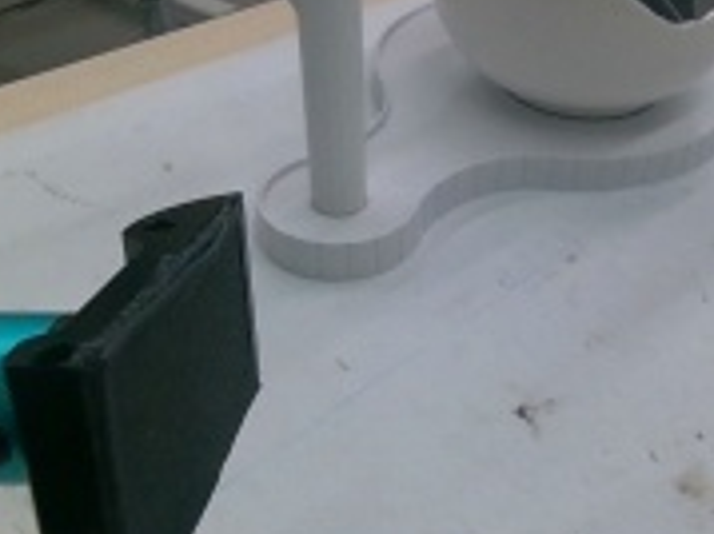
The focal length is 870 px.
Between the post near 329,1 and pixel 608,109, the one that lies farther from the camera is pixel 608,109.
Between pixel 221,117 and pixel 712,464, the one that lies farther from the camera is pixel 221,117.
Between pixel 432,472 and the bowl near 572,9, the one that lies farther from the camera is the bowl near 572,9.
Between pixel 384,388 and pixel 125,145, the one that lies farther from the camera is pixel 125,145.
The camera sees pixel 141,444 at a depth of 0.08 meters.
Taking depth into account, pixel 125,145 and the bowl near 572,9 are 0.19 meters apart.
The vector from the post near 329,1 to pixel 221,117 has a length of 0.13 meters.
